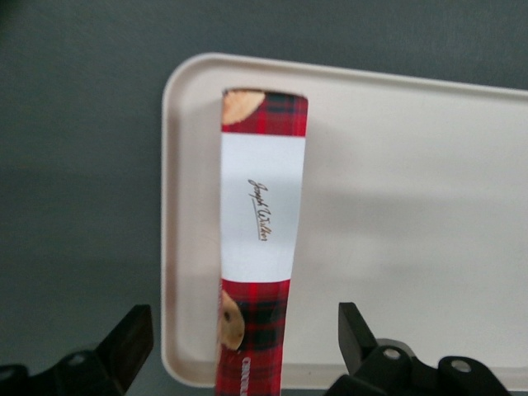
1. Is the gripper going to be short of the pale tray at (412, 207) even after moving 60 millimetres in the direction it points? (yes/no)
Yes.
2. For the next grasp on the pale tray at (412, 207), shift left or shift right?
right
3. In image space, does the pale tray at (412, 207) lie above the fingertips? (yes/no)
Yes.
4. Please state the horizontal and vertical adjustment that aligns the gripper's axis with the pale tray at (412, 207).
Right: 126 millimetres, up: 34 millimetres.
